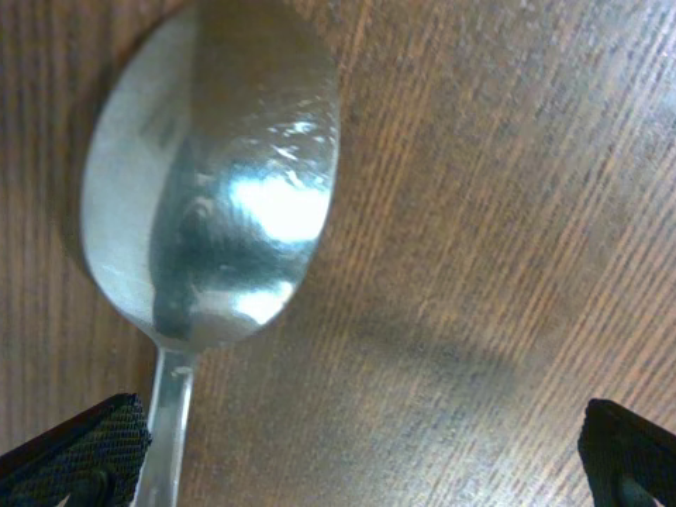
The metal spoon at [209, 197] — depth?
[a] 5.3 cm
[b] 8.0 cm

[b]

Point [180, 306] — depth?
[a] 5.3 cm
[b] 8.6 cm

[b]

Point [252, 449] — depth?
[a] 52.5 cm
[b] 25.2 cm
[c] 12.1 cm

[c]

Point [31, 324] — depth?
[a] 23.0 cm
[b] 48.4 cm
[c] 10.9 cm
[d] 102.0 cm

[c]

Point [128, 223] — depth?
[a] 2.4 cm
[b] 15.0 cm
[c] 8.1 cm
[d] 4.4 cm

[c]

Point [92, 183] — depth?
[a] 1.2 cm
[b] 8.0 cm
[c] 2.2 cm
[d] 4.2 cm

[b]

